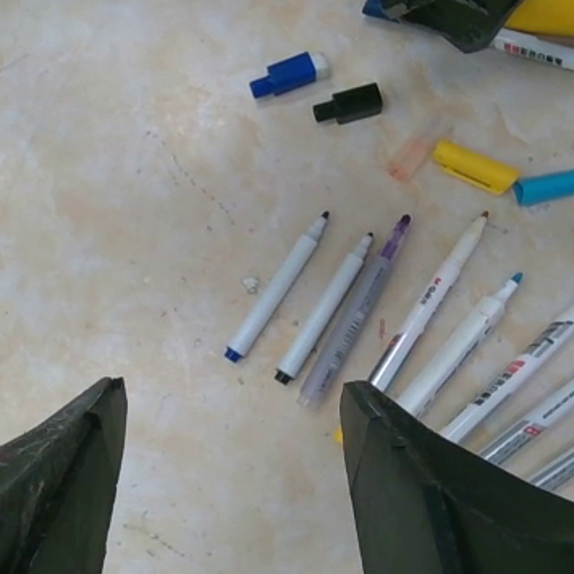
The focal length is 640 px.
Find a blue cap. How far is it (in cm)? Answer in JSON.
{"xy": [537, 189], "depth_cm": 30.3}
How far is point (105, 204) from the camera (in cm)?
32.8
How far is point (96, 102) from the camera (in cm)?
33.7
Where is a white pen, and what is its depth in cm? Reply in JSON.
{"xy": [278, 287], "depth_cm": 31.0}
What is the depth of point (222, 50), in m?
0.336
